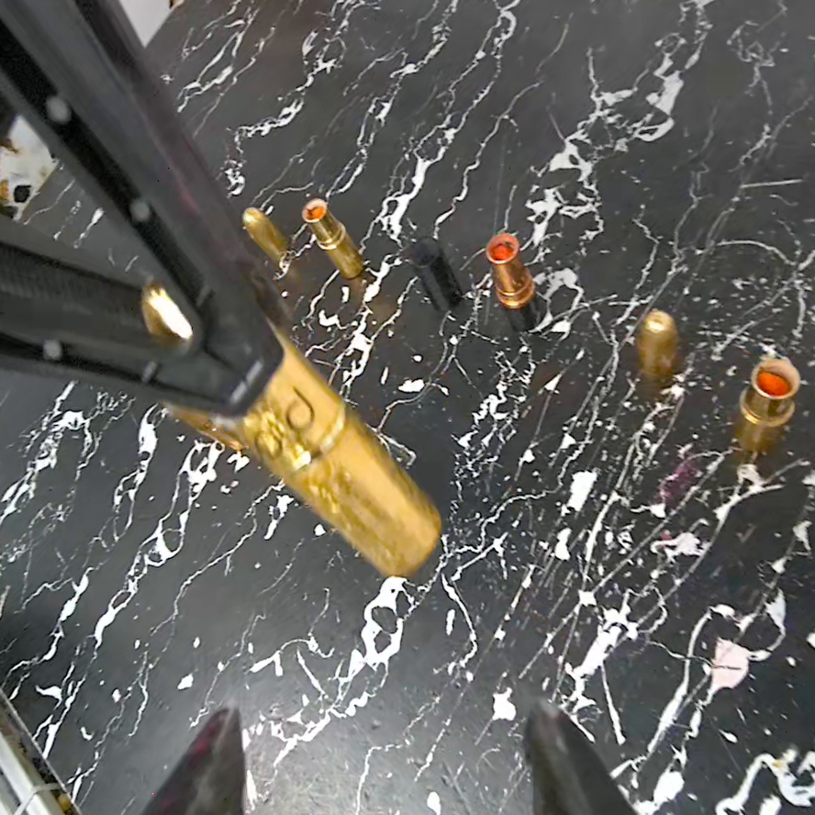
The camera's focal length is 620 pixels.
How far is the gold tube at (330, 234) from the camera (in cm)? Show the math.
Actual size: about 5.8 cm
Endpoints: (310, 201), (357, 277)
Size in the image = sqrt((357 - 310)^2 + (277 - 201)^2) = 89 px
Depth = focal length * actual size / size in the image = 620 * 5.8 / 89 = 40.4 cm
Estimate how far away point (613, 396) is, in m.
0.324
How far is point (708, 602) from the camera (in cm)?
27.2
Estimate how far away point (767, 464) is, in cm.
28.5
